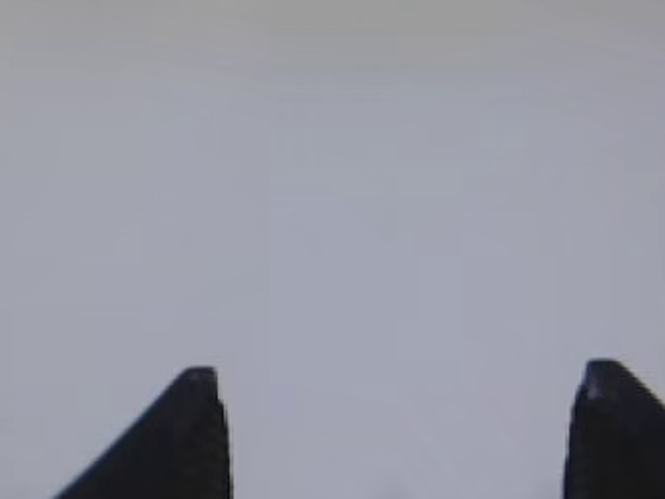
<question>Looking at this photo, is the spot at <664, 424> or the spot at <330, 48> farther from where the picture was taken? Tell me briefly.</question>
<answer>That would be the spot at <330, 48>.</answer>
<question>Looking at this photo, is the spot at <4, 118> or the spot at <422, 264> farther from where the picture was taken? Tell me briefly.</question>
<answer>That would be the spot at <4, 118>.</answer>
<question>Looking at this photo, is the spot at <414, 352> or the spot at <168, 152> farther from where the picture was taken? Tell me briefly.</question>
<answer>That would be the spot at <168, 152>.</answer>
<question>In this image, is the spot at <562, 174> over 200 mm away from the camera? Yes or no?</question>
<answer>Yes</answer>
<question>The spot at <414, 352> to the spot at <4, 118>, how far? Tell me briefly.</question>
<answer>Roughly 218 mm in a straight line.</answer>
